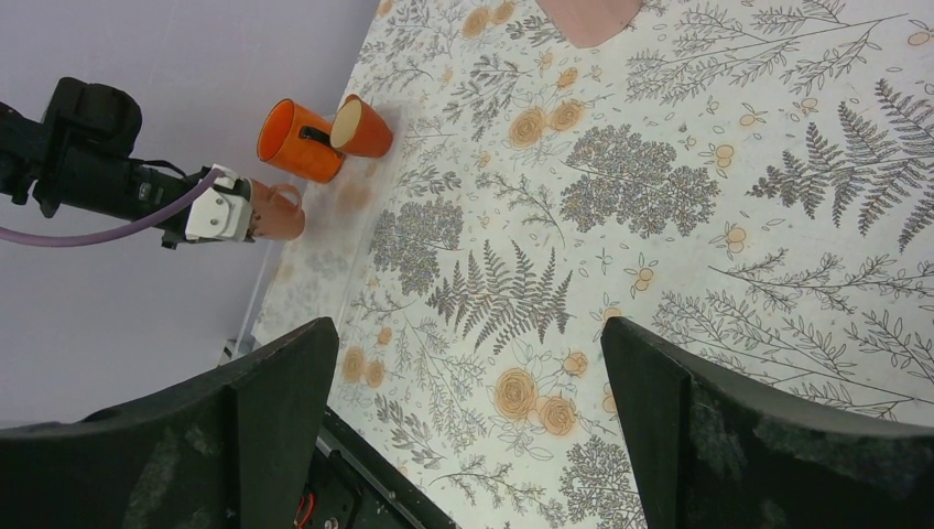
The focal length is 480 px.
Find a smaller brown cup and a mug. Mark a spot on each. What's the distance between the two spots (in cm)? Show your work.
Smaller brown cup: pixel (361, 127), depth ≈ 53.3 cm
Mug: pixel (278, 209), depth ≈ 53.5 cm
Difference in the image plane ≈ 13.2 cm
Depth difference = 53.5 - 53.3 = 0.2 cm
Straight-line distance = √(difference in the image plane² + depth difference²) = √(13.2² + 0.2²) = 13.2 cm
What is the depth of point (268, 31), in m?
0.664
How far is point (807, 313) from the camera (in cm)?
26.2
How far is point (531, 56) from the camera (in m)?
0.461
